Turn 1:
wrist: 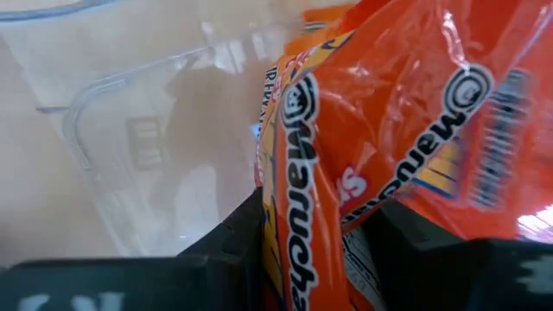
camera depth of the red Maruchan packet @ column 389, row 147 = 0.060 m
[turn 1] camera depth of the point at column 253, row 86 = 0.160 m
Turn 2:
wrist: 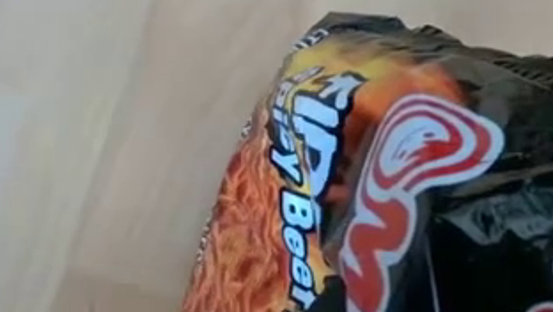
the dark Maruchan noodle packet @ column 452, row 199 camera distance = 0.067 m
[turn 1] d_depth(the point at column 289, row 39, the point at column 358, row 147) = 0.103 m
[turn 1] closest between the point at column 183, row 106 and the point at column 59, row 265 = the point at column 59, row 265
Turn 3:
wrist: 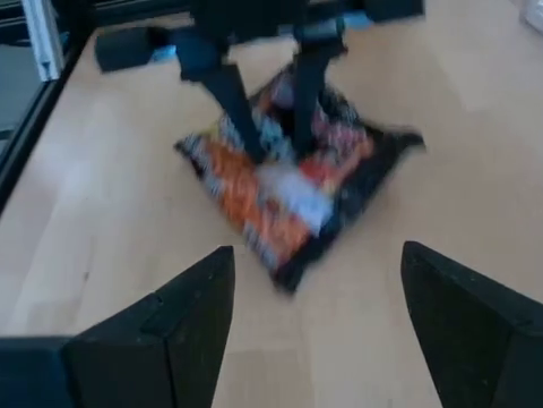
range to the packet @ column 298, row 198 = 0.224 m
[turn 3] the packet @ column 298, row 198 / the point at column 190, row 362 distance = 0.161 m
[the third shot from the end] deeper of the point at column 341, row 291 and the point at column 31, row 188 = the point at column 31, row 188
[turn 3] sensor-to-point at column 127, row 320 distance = 0.064 m
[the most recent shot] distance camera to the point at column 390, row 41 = 0.347 m
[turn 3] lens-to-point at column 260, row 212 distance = 0.229 m
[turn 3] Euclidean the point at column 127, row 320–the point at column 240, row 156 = 0.198 m
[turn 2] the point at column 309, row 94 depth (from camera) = 0.109 m
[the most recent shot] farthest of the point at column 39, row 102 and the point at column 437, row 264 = the point at column 39, row 102
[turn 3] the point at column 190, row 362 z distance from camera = 0.069 m
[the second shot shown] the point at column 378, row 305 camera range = 0.070 m
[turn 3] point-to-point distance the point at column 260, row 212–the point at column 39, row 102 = 0.287 m
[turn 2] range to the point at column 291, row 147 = 0.108 m
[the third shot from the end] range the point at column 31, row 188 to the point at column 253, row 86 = 0.125 m
